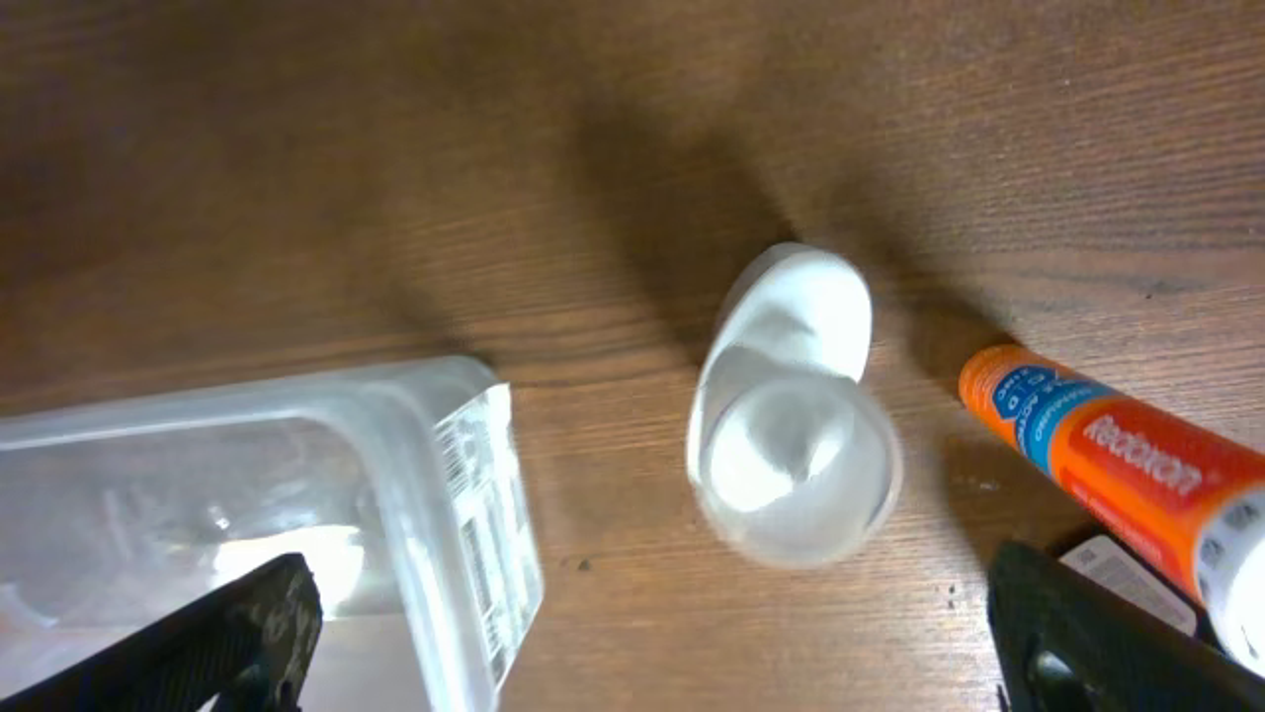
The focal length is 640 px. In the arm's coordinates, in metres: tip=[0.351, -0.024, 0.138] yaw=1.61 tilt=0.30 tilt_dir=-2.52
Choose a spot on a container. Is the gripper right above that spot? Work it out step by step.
Container: at (1167, 481)
Going straight down, the gripper lands at: (695, 377)
Error right in the picture: about 0.093 m
Error up in the picture: about 0.007 m, ignoring height (the point only appears below the landing spot because of the viewpoint)
Picture right, in the arm's axes = (cos(yaw), sin(yaw)) = (cos(1.61), sin(1.61)) = (-0.039, 0.999)
Picture up, in the arm's axes = (-sin(yaw), cos(yaw)) = (-0.999, -0.039)
Move = error right * picture right + error up * picture up = 0.093 * (-0.039, 0.999) + 0.007 * (-0.999, -0.039) = (-0.011, 0.093) m
New position = tip + move = (0.351, -0.024) + (-0.011, 0.093) = (0.340, 0.069) m
Distance to move = sqrt((-0.011)^2 + 0.093^2) = 0.094 m
Lined up (within 0.02 m)? 0.094 >= 0.02, so no
